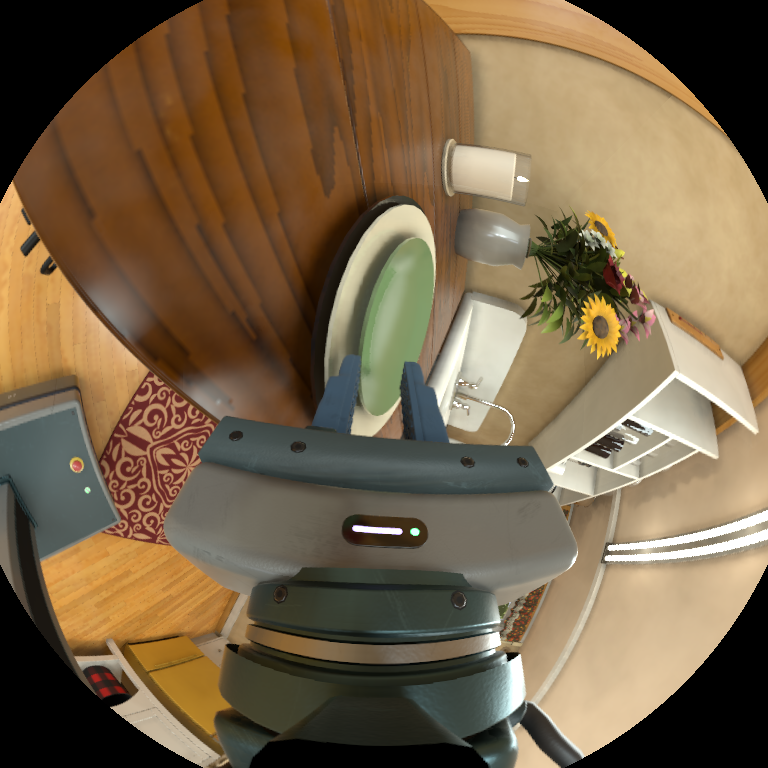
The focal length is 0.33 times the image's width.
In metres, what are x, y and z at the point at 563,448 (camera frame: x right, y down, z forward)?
(0.768, 0.276, 0.883)

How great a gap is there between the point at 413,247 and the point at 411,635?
238 millimetres

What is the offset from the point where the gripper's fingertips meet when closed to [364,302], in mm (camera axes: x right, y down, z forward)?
(-13, -54, 24)

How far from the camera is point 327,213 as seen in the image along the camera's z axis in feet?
0.434

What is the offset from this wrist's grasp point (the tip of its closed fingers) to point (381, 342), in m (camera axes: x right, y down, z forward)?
(0.000, -0.029, 0.062)

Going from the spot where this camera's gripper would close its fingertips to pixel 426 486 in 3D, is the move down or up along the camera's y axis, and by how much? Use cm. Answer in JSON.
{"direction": "down", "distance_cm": 3.5}

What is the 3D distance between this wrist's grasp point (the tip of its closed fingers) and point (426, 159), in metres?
0.272

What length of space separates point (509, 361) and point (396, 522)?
38.98 inches

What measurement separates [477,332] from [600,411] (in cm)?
54.3

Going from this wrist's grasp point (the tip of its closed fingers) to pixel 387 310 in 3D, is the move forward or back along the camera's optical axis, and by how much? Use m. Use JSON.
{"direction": "forward", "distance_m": 0.051}

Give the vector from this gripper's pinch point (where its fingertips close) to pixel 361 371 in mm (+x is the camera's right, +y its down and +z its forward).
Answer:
(-14, -1, 19)

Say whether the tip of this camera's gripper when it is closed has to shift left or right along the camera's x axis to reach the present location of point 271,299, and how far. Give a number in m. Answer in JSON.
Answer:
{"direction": "left", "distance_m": 0.058}

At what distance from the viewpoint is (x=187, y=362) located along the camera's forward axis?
0.087 meters

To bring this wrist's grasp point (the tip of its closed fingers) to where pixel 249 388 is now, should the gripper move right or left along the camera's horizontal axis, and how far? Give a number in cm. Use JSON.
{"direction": "left", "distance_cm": 7.2}

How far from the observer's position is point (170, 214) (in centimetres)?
5.5

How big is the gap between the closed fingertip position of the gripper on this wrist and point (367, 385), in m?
0.049

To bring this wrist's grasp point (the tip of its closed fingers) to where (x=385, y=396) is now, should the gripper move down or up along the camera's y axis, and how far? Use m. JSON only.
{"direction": "down", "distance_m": 0.021}

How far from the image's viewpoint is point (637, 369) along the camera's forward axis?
18.86 inches

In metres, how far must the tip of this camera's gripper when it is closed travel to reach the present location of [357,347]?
0.047

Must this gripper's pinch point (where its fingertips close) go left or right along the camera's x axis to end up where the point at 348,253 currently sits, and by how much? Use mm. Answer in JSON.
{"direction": "left", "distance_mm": 20}
